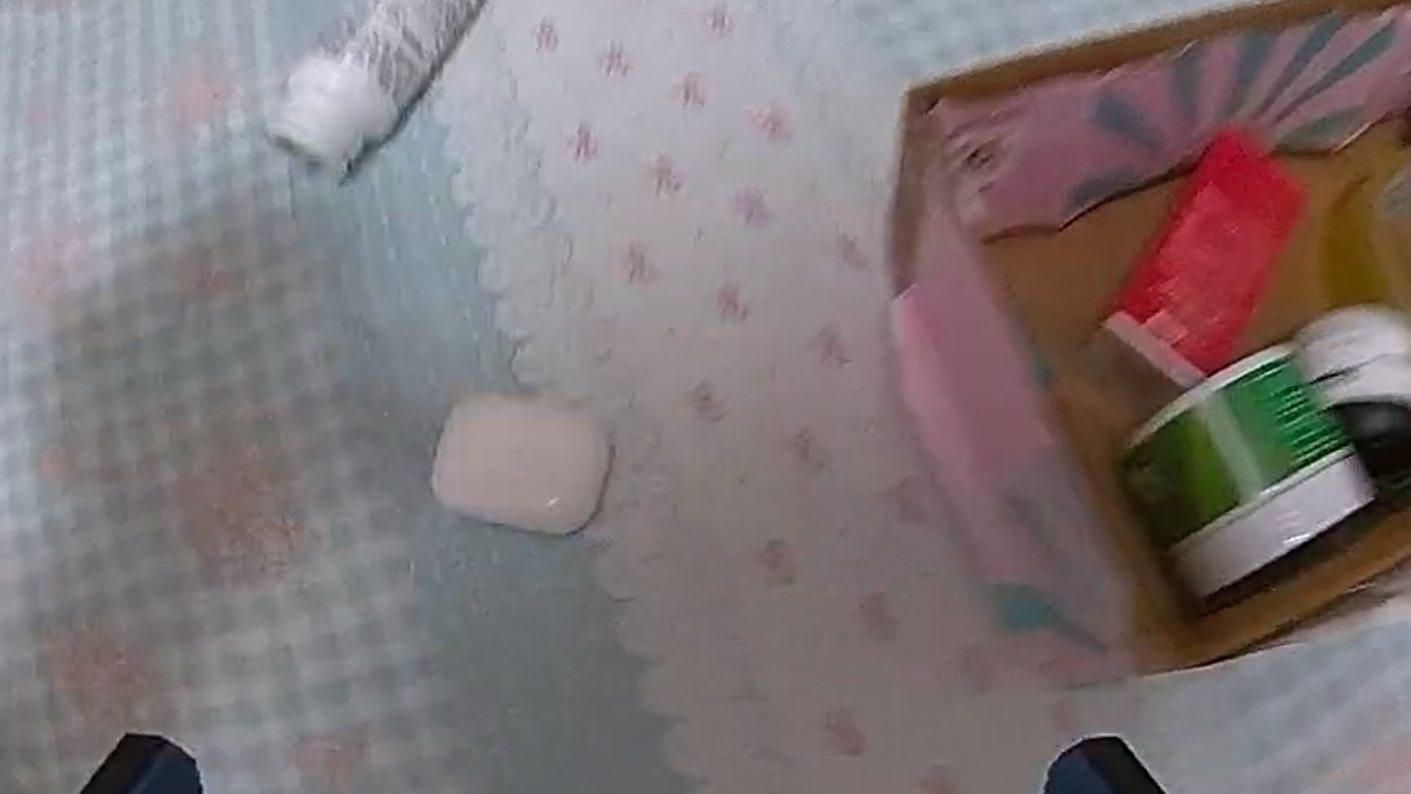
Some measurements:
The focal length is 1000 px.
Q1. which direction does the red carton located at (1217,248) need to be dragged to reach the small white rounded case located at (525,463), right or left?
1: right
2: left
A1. 2

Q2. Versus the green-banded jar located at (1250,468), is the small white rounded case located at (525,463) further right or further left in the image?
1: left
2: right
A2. 1

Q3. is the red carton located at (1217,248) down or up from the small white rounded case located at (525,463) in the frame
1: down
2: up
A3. 2

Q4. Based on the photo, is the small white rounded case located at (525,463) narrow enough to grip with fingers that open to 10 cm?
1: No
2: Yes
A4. 2

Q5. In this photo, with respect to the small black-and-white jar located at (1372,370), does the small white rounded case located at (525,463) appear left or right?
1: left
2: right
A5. 1

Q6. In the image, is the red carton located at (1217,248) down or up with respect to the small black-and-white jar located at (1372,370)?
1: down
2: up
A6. 2

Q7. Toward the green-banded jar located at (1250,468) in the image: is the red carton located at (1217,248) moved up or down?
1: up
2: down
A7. 2

